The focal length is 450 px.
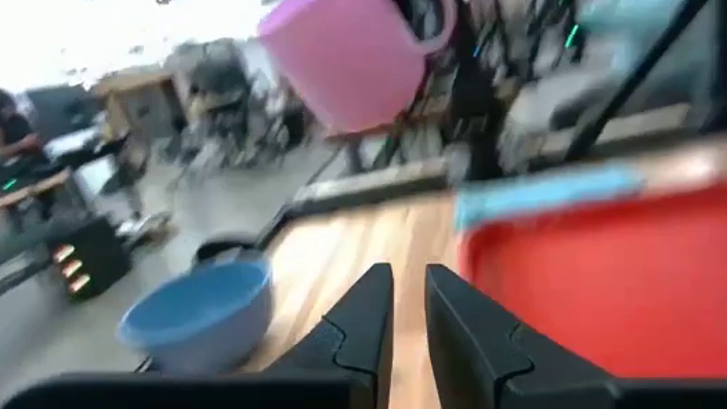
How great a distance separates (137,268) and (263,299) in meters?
3.517

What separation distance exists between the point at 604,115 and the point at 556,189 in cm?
16.0

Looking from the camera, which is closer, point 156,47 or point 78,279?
point 78,279

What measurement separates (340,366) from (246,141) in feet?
18.060

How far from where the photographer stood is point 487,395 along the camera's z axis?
0.208ft

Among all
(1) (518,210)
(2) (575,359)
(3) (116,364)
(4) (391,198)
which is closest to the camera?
(2) (575,359)

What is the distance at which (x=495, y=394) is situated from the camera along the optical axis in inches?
2.37

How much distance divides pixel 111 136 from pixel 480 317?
4471 millimetres

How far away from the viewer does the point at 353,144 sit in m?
1.943

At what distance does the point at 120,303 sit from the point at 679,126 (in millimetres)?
3219

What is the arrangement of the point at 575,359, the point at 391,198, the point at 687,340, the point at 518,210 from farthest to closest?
1. the point at 391,198
2. the point at 518,210
3. the point at 687,340
4. the point at 575,359

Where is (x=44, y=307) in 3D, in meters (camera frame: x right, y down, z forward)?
(-2.325, 0.752, 3.279)

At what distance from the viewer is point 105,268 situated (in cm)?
332.9

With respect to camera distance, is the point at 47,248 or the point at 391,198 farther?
the point at 47,248

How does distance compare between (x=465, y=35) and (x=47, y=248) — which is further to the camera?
(x=47, y=248)

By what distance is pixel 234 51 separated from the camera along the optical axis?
16.507 feet

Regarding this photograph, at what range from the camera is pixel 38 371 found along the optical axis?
240.0cm

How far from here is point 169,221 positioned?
14.377 feet

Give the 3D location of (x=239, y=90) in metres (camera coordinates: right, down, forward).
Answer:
(-1.413, -1.307, 5.168)

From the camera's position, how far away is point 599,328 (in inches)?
13.63

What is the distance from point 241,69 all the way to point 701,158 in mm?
5085

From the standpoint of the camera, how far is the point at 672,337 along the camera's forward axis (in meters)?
0.316

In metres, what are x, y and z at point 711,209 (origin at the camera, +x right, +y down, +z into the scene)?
(0.380, 0.005, 0.475)
